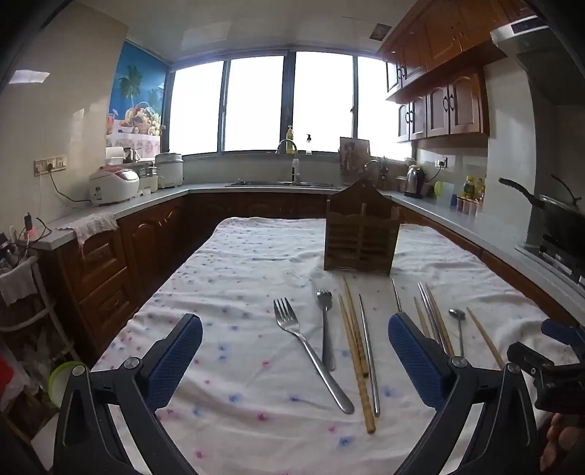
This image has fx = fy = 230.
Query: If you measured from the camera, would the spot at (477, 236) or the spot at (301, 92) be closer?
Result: The spot at (477, 236), I think.
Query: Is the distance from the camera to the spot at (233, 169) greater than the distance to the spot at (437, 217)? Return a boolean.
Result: true
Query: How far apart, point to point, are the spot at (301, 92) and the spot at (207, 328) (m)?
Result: Close to 2.27 m.
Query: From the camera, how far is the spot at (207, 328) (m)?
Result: 0.27 m.
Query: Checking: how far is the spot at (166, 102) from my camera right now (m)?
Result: Roughly 1.75 m from the viewpoint.
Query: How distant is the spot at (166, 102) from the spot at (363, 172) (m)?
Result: About 2.20 m.
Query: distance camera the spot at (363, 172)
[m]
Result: Its depth is about 1.74 m.
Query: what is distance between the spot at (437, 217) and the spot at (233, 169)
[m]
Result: Approximately 1.77 m.
